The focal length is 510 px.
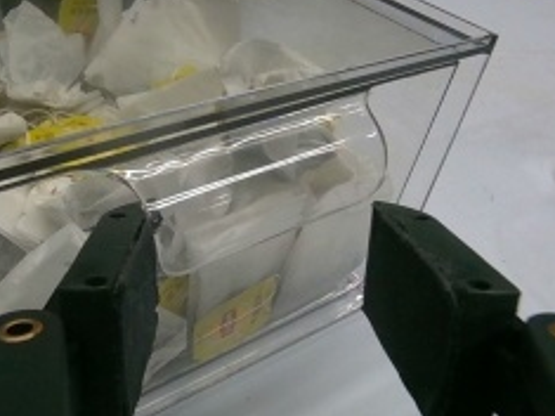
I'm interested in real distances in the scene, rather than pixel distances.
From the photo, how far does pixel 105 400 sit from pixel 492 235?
0.229 m

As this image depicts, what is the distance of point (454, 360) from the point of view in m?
0.072

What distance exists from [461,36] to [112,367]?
5.01 inches

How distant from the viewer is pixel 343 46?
17.9 cm

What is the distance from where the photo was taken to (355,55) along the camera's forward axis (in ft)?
0.575

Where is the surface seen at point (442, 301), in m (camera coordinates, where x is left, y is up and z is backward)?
(-0.023, -0.013, -0.075)

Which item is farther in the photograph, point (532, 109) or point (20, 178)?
point (532, 109)

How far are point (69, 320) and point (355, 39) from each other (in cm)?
14.0

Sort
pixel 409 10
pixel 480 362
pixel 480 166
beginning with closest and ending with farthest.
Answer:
pixel 480 362 → pixel 409 10 → pixel 480 166

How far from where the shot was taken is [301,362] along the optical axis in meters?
0.190

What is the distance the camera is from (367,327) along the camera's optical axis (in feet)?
0.680

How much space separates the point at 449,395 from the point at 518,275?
7.42 inches

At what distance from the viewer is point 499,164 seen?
0.308 metres

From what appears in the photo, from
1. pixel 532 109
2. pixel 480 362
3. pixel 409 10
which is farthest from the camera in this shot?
pixel 532 109

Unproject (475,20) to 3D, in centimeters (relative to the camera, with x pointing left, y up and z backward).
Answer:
(-17.5, 16.8, -48.5)

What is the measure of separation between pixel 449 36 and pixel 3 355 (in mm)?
138

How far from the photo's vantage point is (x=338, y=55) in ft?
0.593

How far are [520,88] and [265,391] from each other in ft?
1.011

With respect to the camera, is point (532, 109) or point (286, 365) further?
point (532, 109)

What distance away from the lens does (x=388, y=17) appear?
0.163 m

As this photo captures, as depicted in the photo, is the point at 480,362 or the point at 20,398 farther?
the point at 480,362

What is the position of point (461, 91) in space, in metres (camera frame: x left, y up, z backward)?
(-0.051, 0.033, -0.151)

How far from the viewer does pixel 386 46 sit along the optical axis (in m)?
0.165
